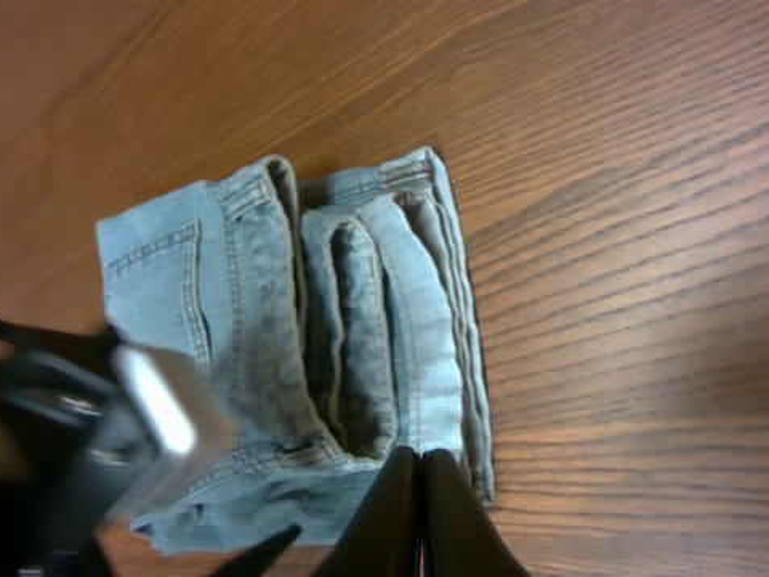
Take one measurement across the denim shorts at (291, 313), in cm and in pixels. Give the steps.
Real span ≈ 23.7 cm
Edge pixels: (272, 157), (319, 543)
Span in the image = sqrt((319 - 272)^2 + (543 - 157)^2) = 389 px
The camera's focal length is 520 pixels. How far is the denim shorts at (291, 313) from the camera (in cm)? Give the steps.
Distance = focal length * real span / span in the image = 520 * 23.7 / 389 = 31.7 cm
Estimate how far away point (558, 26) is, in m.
0.261
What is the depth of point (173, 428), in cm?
15.5
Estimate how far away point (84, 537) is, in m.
0.169
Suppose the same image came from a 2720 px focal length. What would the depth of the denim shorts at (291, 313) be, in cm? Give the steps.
Distance = focal length * real span / span in the image = 2720 * 23.7 / 389 = 165.7 cm
